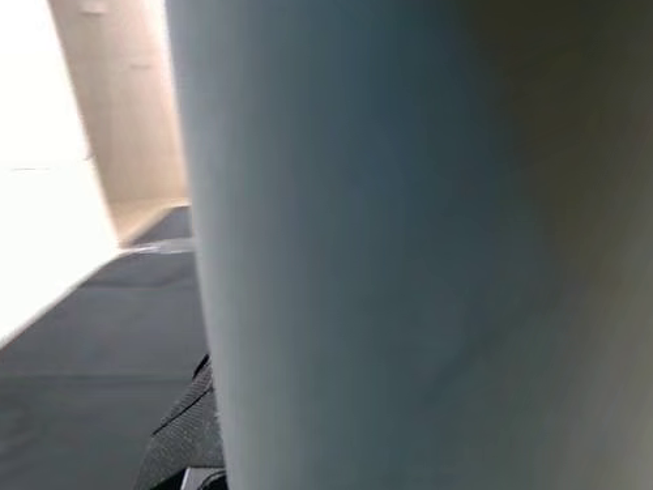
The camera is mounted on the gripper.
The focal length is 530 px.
Measured in 3D, the distance from the spot at pixel column 605, row 98 to the spot at pixel column 223, row 124 is 29 mm.
The spot at pixel column 513, row 252 is at a depth of 43 mm.
From where the picture was taken, the spot at pixel column 311, row 207 is about 44 mm away.
The spot at pixel column 605, row 98 has a depth from the camera of 39 mm.
